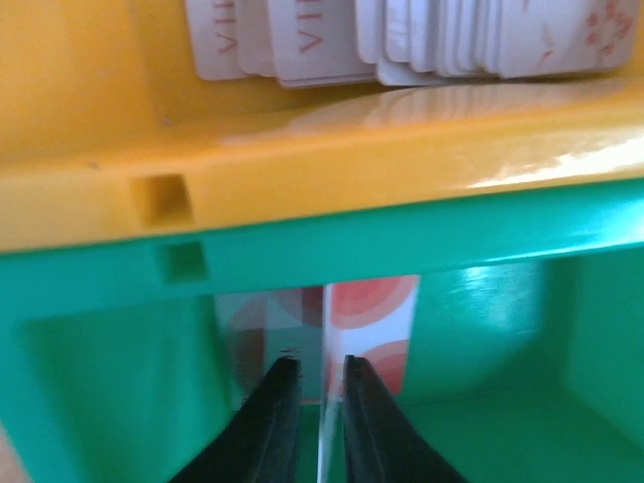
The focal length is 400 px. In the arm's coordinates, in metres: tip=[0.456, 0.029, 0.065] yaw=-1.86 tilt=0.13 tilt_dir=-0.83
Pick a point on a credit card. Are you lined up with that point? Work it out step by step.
Credit card: pixel (370, 320)
Going straight down, the gripper lands at: (314, 293)
Error right in the image ≈ 0.021 m
Error up in the image ≈ -0.011 m
Image right, in the arm's axes = (cos(yaw), sin(yaw)) = (cos(-1.86), sin(-1.86)) = (-0.285, -0.958)
Image up, in the arm's axes = (-sin(yaw), cos(yaw)) = (0.958, -0.285)
Move = error right × image right + error up × image up = 0.021 × (-0.285, -0.958) + (-0.011) × (0.958, -0.285) = (-0.017, -0.017) m
Goal = tip + move = (0.456, 0.029) + (-0.017, -0.017) = (0.439, 0.012) m
Length of the move = √((-0.017)² + (-0.017)²) = 0.024 m
Lined up (within 0.02 m)? 0.024 ≥ 0.02, so no
